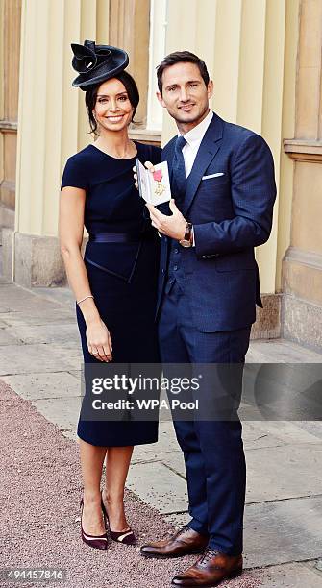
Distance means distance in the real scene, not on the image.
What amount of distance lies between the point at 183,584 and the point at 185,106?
5.81 ft

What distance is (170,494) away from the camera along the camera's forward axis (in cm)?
502

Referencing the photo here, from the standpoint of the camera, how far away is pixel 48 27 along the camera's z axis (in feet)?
36.3

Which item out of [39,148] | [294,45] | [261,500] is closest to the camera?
[261,500]

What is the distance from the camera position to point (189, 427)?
164 inches

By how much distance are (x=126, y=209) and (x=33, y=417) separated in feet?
8.12

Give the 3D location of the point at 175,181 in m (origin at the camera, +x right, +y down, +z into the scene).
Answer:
(0.05, -0.42, 4.00)

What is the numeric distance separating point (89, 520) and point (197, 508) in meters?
0.48

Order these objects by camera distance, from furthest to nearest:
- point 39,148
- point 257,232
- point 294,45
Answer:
1. point 39,148
2. point 294,45
3. point 257,232

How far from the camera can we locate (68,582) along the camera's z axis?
158 inches

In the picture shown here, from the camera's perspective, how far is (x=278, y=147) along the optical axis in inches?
314

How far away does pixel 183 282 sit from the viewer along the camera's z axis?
3.99 meters

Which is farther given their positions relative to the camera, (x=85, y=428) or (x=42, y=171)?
(x=42, y=171)

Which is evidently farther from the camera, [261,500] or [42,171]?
[42,171]

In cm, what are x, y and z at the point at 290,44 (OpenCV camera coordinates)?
(97, -186, 796)

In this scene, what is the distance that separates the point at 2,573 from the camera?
13.3 feet

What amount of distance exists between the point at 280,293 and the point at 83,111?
162 inches

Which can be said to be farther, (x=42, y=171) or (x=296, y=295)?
(x=42, y=171)

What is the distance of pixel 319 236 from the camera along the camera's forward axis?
25.5ft

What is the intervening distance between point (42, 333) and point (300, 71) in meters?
3.01

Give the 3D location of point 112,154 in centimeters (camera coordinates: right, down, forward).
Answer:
(-19, -56, 426)

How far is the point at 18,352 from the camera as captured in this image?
819 centimetres

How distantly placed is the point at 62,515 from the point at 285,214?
3981mm
